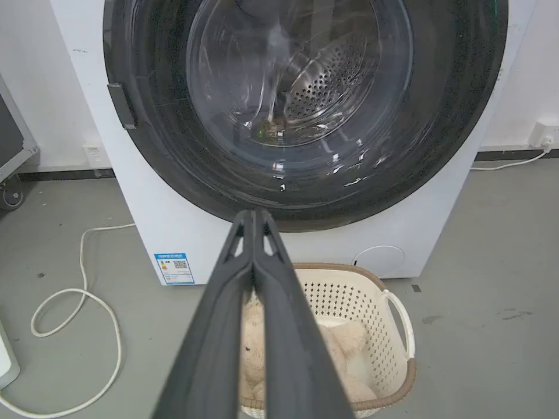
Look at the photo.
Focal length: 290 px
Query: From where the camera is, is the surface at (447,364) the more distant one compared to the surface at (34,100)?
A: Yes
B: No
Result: B
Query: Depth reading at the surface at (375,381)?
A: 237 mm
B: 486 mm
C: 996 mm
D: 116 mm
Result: B
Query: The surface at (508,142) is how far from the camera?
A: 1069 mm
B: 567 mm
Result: A
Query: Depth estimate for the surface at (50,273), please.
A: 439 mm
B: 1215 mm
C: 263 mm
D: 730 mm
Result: D
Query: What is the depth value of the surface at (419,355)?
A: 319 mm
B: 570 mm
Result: B
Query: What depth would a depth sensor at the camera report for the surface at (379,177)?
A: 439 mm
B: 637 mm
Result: A
